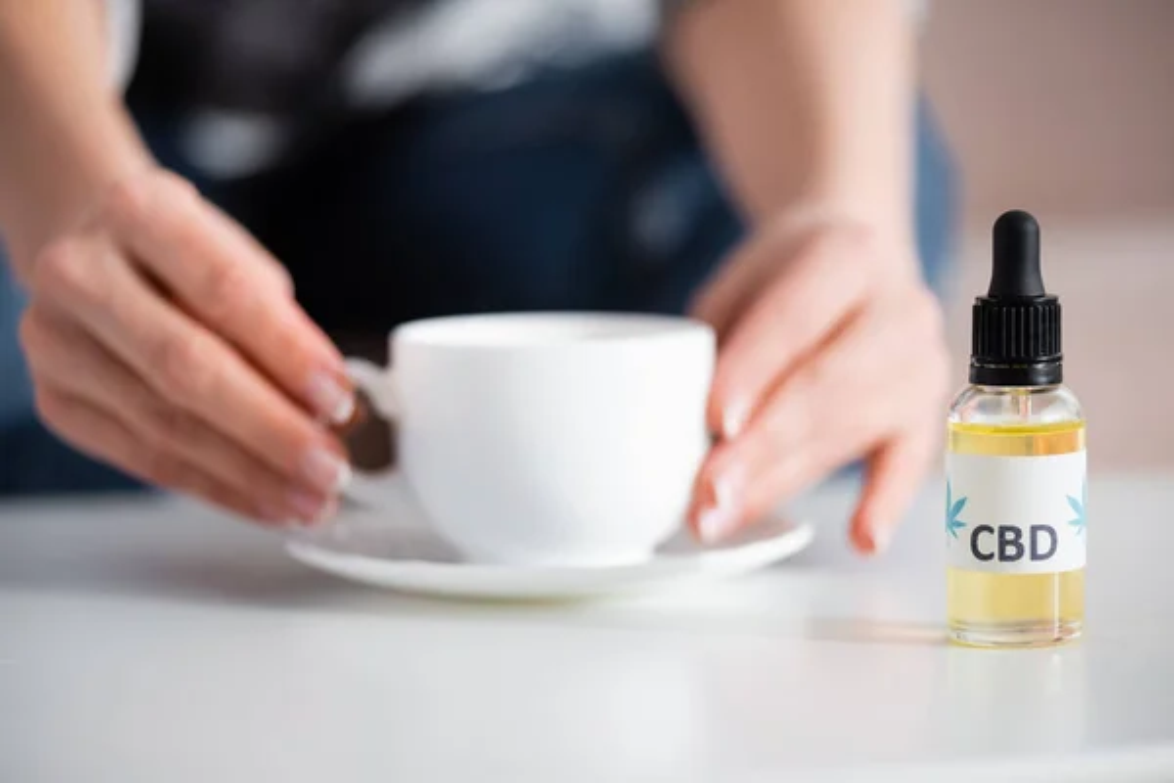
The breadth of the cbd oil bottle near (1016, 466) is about 0.033 m.
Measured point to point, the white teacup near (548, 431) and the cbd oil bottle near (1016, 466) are 0.122 m apart.
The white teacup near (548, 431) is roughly 0.086 m across.
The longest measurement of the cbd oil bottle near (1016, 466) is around 0.106 m.
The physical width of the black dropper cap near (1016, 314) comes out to 0.020 m.
